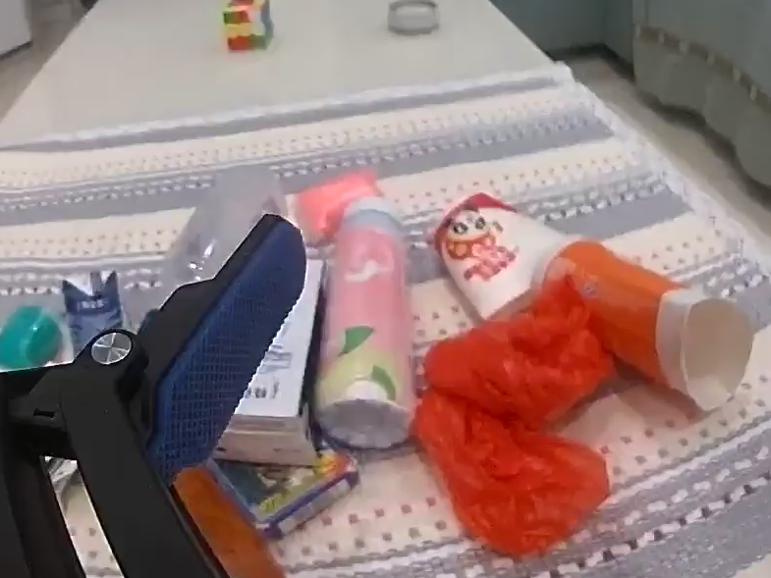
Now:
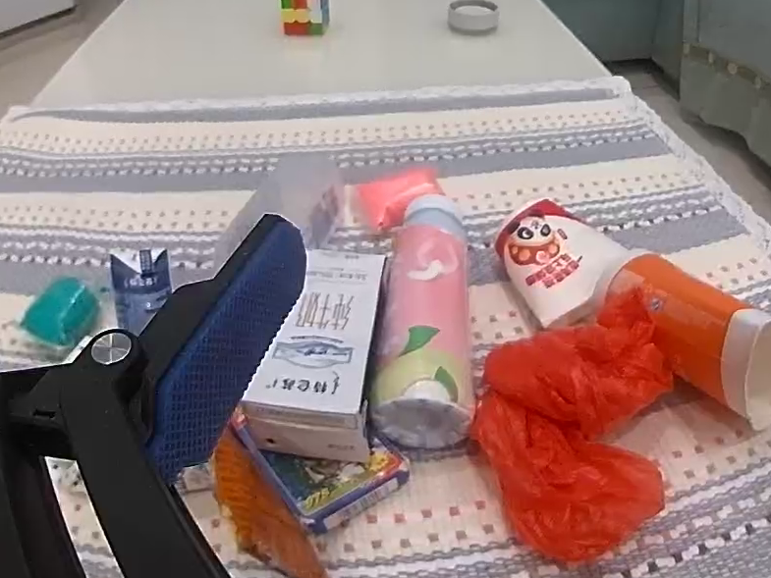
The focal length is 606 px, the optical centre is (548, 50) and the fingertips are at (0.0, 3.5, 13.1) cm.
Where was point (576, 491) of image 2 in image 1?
[519, 482]
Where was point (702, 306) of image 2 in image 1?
[631, 289]
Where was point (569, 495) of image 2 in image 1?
[512, 486]
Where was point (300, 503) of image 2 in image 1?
[254, 509]
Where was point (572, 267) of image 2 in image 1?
[508, 258]
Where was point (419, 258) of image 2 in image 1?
[355, 260]
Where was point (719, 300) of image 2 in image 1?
[649, 282]
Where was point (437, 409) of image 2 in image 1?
[377, 408]
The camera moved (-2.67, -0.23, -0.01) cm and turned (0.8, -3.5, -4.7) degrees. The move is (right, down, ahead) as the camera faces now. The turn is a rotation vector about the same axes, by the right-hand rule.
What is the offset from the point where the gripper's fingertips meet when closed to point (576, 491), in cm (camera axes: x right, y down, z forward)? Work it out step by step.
Match in image 1: (519, 482)
Lens distortion: too large to triangulate
Depth by eye ≈ 21.1 cm
Right of the camera ≈ 1.2 cm
Down from the camera ≈ 19.1 cm
From the fingertips = (right, down, depth) - fingertips = (1.2, 19.1, 21.1) - (0.0, 3.5, 13.1) = (1.2, 15.6, 8.0) cm
If I closed now, would that point be between the fingertips? no
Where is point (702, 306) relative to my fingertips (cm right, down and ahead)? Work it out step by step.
Match in image 1: (631, 289)
Lens distortion: too large to triangulate
Depth by eye ≈ 26.9 cm
Right of the camera ≈ 7.5 cm
Down from the camera ≈ 12.5 cm
From the fingertips = (right, down, depth) - fingertips = (7.5, 12.5, 26.9) - (0.0, 3.5, 13.1) = (7.5, 9.0, 13.8) cm
If I closed now, would that point be between the fingertips? no
